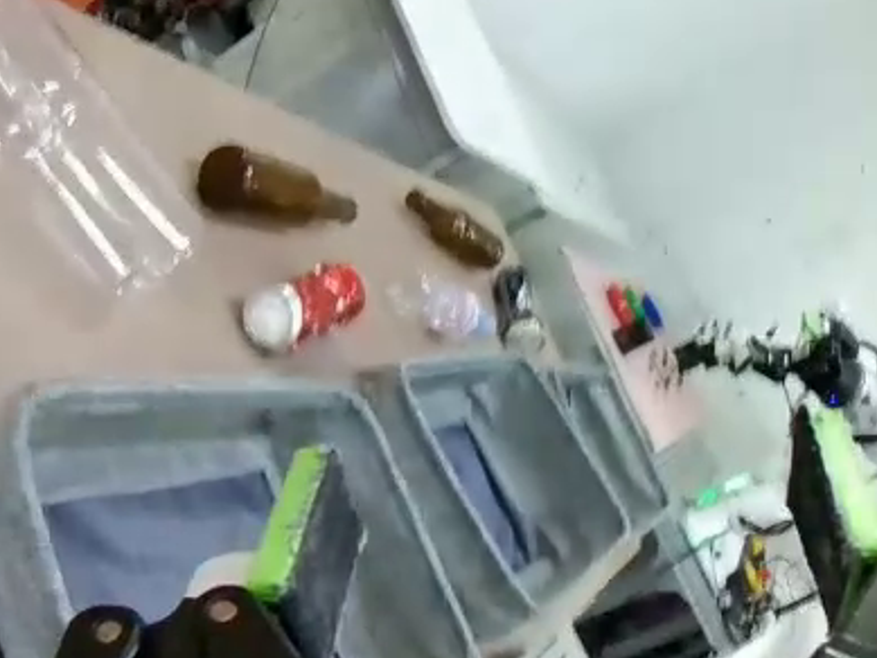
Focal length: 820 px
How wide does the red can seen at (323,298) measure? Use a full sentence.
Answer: The red can seen at (323,298) is approximately 50 mm in width.
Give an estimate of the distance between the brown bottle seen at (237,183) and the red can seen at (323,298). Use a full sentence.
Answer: The segment joining the brown bottle seen at (237,183) and the red can seen at (323,298) has a length of 114 mm.
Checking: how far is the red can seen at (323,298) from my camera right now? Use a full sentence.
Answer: In camera coordinates, the red can seen at (323,298) has a depth of 633 mm.
